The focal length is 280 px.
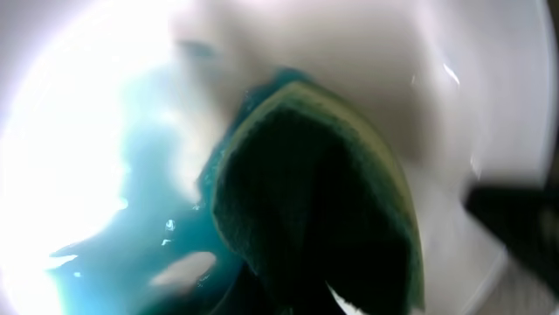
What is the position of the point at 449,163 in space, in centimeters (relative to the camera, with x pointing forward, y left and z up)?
(11.6, -7.0, -0.2)

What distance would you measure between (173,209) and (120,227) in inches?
0.59

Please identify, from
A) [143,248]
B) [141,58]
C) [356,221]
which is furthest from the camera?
[356,221]

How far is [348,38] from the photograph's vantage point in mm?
86

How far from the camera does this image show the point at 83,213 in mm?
77

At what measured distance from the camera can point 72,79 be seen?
6.4cm

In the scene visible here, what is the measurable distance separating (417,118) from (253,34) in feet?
0.22

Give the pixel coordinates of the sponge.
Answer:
(314, 192)

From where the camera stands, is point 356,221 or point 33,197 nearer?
point 33,197

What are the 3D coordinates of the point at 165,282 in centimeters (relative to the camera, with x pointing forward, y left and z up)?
(9.5, 3.9, -4.2)

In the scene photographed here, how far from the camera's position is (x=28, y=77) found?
6.2 cm

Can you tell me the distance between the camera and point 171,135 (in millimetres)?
77

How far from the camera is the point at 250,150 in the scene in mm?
87

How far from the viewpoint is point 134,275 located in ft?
0.29

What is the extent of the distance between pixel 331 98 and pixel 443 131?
0.05 metres

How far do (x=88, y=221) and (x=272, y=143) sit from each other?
0.06 meters

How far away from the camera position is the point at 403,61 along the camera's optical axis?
9.4cm

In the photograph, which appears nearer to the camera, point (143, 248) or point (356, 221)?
point (143, 248)
